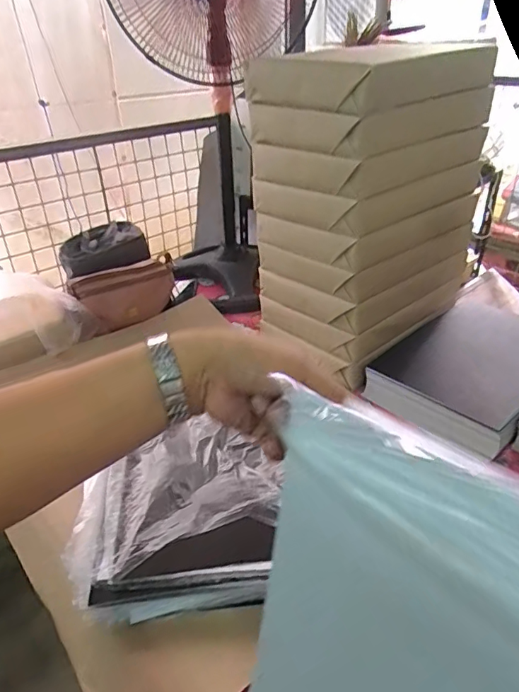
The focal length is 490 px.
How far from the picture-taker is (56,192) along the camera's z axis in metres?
1.234

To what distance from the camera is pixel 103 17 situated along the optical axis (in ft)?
6.646

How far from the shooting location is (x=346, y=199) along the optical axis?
2.555ft

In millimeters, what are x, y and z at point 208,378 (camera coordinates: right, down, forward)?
(-35, 22, 340)

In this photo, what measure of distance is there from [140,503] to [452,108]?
2.636 feet

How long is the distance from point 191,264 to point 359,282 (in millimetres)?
678

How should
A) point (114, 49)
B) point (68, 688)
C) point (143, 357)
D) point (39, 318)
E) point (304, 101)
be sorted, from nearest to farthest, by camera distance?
point (143, 357), point (304, 101), point (39, 318), point (68, 688), point (114, 49)

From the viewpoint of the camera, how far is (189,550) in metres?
0.579

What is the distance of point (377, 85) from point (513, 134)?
129.2 centimetres

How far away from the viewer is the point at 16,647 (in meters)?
1.228

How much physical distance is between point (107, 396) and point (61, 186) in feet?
3.540

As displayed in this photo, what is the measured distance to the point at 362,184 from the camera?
2.509ft

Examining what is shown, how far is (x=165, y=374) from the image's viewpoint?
0.337 metres

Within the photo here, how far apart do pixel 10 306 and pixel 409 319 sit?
815 mm

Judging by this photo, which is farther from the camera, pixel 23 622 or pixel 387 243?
pixel 23 622

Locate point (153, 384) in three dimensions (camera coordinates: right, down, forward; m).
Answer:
(-0.072, 0.026, 0.336)

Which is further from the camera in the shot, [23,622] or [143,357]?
[23,622]

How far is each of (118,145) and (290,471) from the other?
1.189 metres

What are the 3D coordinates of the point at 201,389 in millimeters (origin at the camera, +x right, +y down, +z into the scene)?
(-40, 30, 344)

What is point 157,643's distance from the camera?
574 millimetres

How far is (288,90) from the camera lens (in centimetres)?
78.7

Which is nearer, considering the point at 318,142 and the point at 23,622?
the point at 318,142

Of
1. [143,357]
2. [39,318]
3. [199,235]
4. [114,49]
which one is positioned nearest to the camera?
[143,357]
